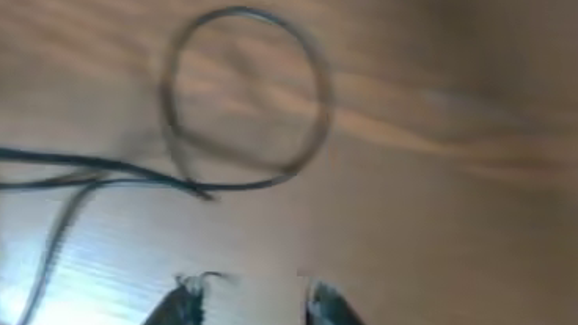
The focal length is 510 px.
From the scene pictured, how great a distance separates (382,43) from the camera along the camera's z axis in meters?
0.372

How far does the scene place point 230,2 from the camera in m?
0.356

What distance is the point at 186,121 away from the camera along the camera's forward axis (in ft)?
1.154

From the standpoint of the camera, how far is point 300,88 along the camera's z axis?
0.364 metres

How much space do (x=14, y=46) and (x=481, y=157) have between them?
0.340 m

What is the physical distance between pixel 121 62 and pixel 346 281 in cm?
22.1

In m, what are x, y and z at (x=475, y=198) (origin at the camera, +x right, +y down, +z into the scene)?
(0.133, 0.026, 0.381)

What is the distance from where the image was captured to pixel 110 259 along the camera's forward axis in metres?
0.344

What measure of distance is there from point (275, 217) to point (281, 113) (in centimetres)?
7.3

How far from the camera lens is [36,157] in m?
0.337

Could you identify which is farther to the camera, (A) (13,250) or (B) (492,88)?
(B) (492,88)

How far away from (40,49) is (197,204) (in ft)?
0.504

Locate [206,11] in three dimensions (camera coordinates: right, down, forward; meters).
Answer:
(-0.059, -0.106, 0.354)

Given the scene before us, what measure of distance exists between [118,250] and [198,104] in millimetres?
116

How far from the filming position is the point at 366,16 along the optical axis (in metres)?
0.370

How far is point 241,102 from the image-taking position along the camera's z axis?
0.357 meters

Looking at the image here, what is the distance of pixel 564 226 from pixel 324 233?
17.8 centimetres

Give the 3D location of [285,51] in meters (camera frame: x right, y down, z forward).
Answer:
(-0.003, -0.079, 0.362)

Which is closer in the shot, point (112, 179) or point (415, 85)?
point (112, 179)

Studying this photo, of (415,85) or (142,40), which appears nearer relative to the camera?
(142,40)

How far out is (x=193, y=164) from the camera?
1.157 ft
